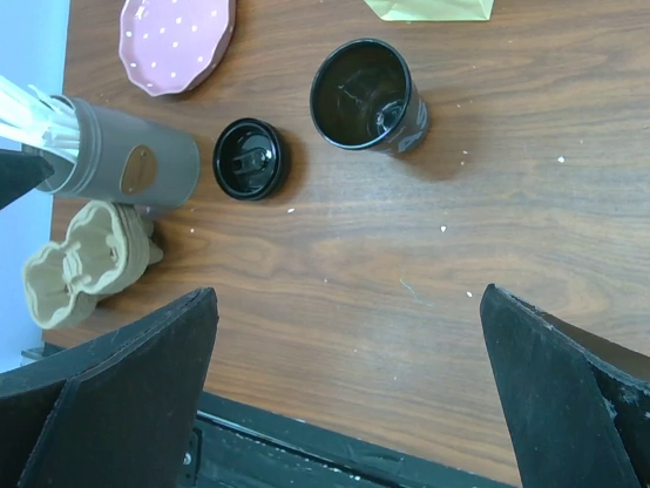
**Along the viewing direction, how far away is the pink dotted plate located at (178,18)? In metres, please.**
0.603

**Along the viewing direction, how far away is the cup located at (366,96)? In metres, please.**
0.427

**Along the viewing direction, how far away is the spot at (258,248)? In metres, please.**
0.539

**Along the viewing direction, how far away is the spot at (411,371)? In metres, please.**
0.442

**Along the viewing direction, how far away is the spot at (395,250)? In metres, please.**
0.453

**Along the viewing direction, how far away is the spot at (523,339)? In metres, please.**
0.111

